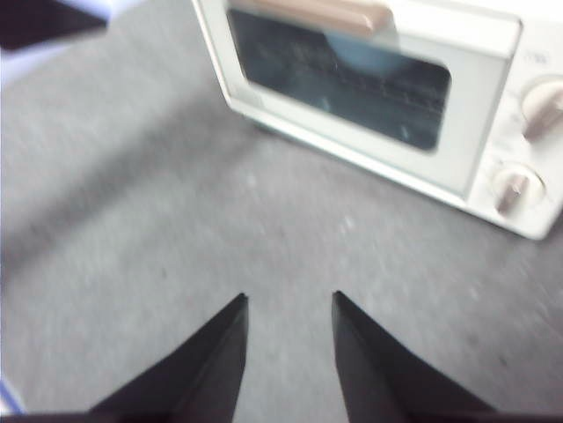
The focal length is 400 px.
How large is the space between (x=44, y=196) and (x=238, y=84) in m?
0.269

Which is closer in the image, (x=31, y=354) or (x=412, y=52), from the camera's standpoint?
(x=412, y=52)

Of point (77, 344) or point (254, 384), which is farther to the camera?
point (77, 344)

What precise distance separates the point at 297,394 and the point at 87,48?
666 mm

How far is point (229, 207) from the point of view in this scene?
43.0cm

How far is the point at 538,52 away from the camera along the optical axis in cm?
22.7

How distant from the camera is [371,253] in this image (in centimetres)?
37.3

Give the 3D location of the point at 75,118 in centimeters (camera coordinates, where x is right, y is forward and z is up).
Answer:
(-30.3, 56.6, 13.0)

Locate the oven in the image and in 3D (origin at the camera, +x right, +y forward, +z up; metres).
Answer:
[378,88], at (0.075, 0.329, 0.101)

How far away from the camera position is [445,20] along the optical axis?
248 millimetres

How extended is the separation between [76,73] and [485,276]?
65.1 cm

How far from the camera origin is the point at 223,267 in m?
0.385

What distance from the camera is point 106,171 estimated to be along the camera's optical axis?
0.491m

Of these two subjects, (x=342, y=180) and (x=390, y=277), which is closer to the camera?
(x=390, y=277)

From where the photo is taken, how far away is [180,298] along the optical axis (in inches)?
14.63

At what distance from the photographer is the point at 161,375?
7.7 centimetres

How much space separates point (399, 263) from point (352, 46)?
191mm

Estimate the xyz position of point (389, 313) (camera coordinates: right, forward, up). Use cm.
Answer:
(8.5, 33.6, -8.7)
